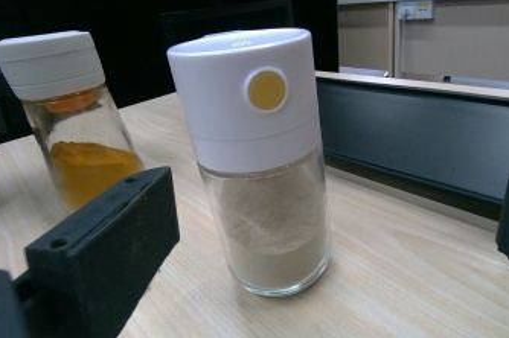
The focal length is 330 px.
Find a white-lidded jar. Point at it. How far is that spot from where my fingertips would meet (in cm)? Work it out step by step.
Where the fingertips would meet: pixel (330, 180), depth ≈ 11.2 cm
White-lidded jar: pixel (243, 70), depth ≈ 11.6 cm
Ahead = object depth − fingertip depth = 11.6 − 11.2 = 0.4 cm
Right of the fingertips ≈ -3.0 cm
Down from the fingertips ≈ -3.8 cm
Straight-line distance = √(ahead² + right² + down²) = √(0.4² + (-3.0)² + (-3.8)²) = 4.9 cm
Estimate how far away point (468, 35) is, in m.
1.401
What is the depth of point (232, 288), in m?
0.193
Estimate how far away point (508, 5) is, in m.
1.280
